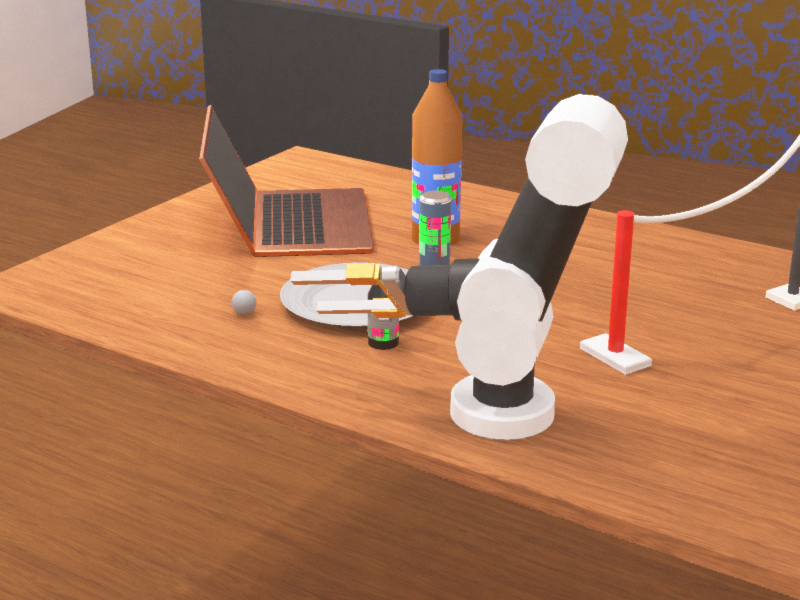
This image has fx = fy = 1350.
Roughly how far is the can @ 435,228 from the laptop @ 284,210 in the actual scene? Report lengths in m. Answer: Close to 0.40m.
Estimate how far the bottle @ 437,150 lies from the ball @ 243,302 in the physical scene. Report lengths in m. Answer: Around 0.46m, point to point.
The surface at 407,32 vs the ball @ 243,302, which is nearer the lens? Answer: It's the ball @ 243,302.
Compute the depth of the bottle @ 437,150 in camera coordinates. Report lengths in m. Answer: 2.35m or so.
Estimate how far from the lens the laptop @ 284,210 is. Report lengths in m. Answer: 2.56m or so.
